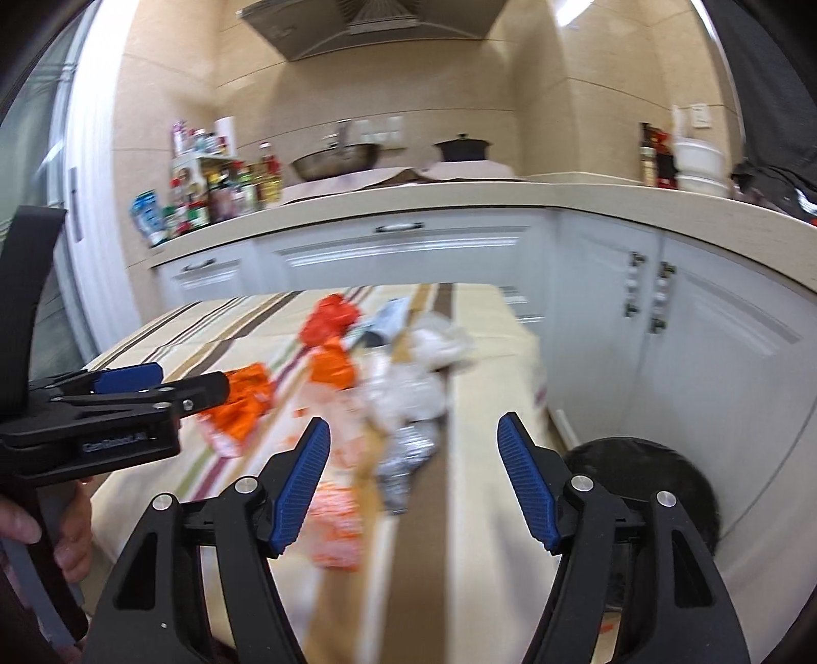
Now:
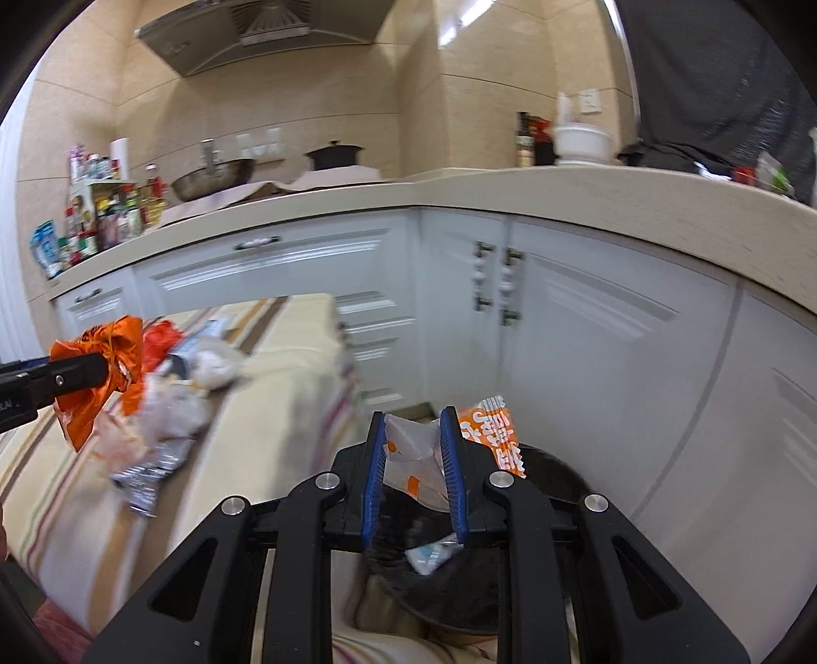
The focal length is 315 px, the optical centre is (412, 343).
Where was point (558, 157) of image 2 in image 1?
[678, 171]
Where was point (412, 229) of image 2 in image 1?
[549, 229]
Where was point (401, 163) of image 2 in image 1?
[522, 160]
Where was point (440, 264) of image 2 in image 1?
[580, 266]
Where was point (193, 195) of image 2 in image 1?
[317, 175]
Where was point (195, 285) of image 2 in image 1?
[326, 264]
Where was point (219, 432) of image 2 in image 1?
[459, 417]
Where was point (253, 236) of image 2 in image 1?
[393, 220]
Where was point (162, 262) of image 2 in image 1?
[288, 238]
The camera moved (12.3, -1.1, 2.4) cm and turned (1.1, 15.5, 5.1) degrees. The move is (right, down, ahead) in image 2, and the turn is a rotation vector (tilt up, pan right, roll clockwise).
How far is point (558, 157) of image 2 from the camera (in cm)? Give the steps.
In image 1: (678, 171)
Lens distortion: too large to triangulate
Depth by eye ≈ 71.2 cm
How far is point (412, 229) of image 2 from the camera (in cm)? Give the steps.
In image 1: (549, 229)
Lens distortion: too large to triangulate
Depth by eye ≈ 77.8 cm
